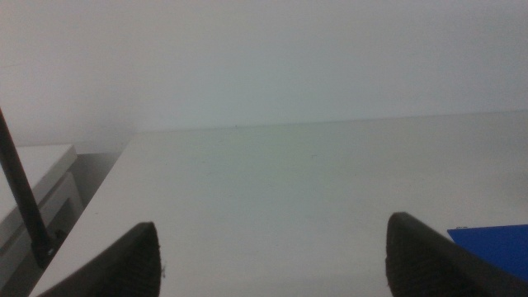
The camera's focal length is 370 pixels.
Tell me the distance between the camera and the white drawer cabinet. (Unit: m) 0.556
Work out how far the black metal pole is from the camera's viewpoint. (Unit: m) 0.446
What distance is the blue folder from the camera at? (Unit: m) 0.346
